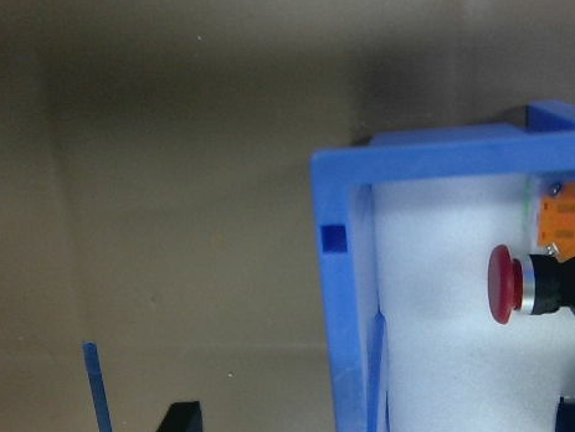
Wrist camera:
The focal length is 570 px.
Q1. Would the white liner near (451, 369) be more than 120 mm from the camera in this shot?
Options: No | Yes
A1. Yes

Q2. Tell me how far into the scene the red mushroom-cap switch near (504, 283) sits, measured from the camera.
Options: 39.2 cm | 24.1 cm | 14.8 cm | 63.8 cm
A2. 24.1 cm

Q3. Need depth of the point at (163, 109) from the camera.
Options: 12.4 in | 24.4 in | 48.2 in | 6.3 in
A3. 12.4 in

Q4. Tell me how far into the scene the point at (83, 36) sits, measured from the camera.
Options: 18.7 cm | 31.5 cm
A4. 31.5 cm

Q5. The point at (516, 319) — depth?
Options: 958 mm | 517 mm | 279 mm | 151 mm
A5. 279 mm

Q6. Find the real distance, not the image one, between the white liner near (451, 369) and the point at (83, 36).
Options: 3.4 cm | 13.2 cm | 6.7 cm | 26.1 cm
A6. 26.1 cm

